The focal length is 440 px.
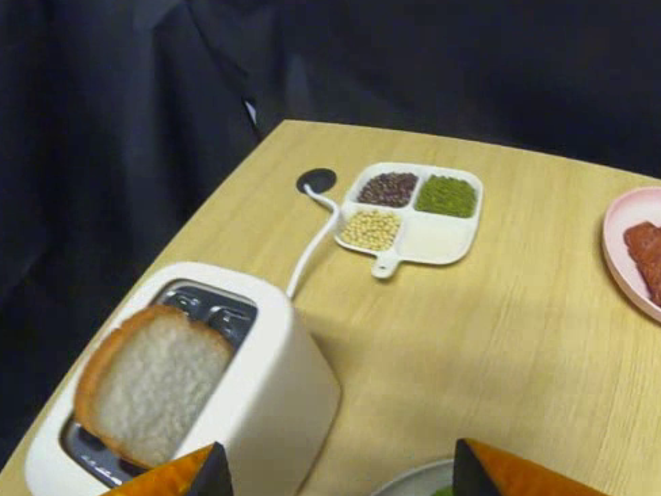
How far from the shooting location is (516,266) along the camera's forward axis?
42.5 centimetres

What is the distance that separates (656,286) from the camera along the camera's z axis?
0.343m

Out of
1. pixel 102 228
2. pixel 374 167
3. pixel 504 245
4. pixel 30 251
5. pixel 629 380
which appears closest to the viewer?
pixel 629 380

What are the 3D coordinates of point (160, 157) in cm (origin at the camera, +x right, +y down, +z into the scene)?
(-35.4, -21.9, 86.6)

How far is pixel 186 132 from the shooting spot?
35.33 inches

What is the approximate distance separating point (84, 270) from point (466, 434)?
0.771 meters

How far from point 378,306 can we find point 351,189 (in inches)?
7.39

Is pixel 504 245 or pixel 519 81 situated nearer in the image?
pixel 504 245

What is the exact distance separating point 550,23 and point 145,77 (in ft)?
2.371

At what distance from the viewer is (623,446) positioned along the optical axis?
0.875ft

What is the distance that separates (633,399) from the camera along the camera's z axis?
11.55 inches

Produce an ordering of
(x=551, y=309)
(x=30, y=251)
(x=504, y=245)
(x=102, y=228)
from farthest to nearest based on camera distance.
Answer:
(x=102, y=228) → (x=30, y=251) → (x=504, y=245) → (x=551, y=309)

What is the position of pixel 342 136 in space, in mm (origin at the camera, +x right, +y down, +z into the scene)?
(17, -200, 673)

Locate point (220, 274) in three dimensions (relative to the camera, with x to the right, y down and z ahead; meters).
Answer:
(-0.070, 0.019, 0.276)

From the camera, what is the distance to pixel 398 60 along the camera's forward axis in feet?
2.283

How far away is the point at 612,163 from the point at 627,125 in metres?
0.081

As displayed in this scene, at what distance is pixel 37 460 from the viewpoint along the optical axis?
19.4 centimetres

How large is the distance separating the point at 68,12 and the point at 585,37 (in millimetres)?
848

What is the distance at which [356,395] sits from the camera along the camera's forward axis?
0.361m

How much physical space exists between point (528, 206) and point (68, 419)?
503mm

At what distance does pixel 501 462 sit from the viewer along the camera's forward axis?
0.372ft

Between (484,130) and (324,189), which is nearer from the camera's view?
(324,189)
